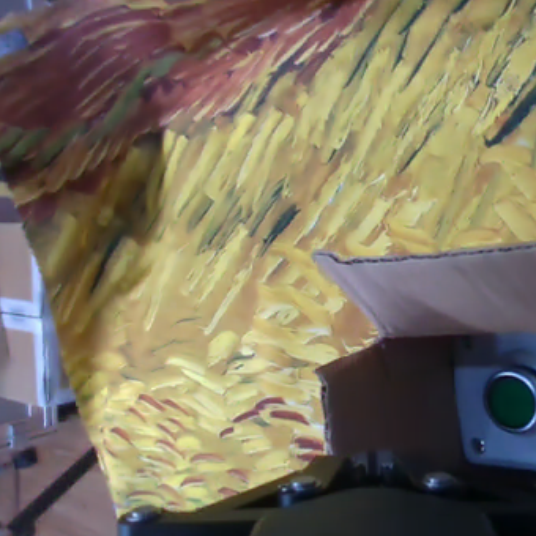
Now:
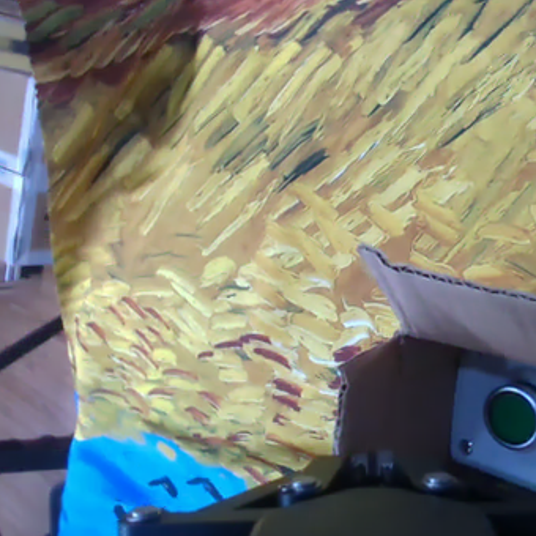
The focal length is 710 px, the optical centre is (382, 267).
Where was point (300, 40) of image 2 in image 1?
[252, 110]
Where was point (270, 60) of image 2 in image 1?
[229, 136]
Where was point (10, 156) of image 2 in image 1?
[26, 303]
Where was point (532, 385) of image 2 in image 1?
[525, 367]
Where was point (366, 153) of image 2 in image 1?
[333, 198]
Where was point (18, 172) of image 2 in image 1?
[36, 316]
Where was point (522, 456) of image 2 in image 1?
[530, 439]
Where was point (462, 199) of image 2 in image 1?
[430, 216]
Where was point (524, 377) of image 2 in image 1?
[517, 361]
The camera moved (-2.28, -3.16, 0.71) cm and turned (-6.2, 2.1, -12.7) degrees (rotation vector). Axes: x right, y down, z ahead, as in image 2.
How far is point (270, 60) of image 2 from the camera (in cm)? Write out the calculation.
Match in image 1: (229, 136)
Lens distortion: small
Without the rotation = (229, 136) rotated by (6.2, -2.1, 12.7) degrees = (239, 19)
Disparity in y = 19 − 60 = -41 px
Pixels from centre = 19 − 267 = -248 px
Depth = (focal length × move down − pixels from centre × move ahead) ÷ disparity = (710 × (-3.16) − (-248) × 0.71) ÷ (-41) = (-2243.6 − (-176.08)) ÷ (-41) = -2067.52 ÷ (-41) = 50.4 cm
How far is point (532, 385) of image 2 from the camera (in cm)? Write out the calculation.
Match in image 1: (525, 367)
Lens distortion: small
Without the rotation = (525, 367) rotated by (6.2, -2.1, 12.7) degrees = (480, 315)
Disparity in y = 315 − 385 = -70 px
Pixels from centre = 315 − 267 = 48 px
Depth = (focal length × move down − pixels from centre × move ahead) ÷ disparity = (710 × (-3.16) − 48 × 0.71) ÷ (-70) = (-2243.6 − 34.08) ÷ (-70) = -2277.68 ÷ (-70) = 32.5 cm
